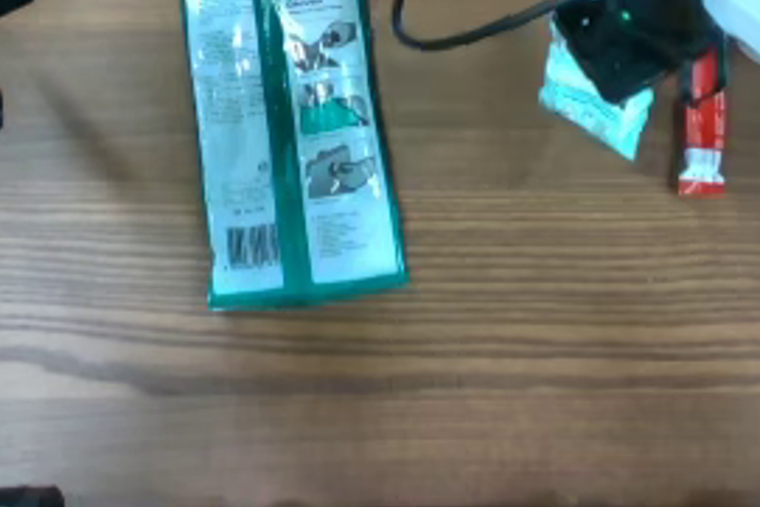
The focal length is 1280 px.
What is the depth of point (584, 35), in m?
0.749
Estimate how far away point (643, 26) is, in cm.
70.3
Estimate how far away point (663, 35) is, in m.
0.700
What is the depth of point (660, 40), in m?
0.710
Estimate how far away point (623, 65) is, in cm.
74.4
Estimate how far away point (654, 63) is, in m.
0.744
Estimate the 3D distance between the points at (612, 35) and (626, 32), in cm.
2.3
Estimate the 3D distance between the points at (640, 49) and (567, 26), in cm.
4.5
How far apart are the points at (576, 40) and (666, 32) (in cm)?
6.7
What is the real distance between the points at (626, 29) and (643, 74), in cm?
3.5
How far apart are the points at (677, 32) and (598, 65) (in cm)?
6.3
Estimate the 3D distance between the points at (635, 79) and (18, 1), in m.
0.352
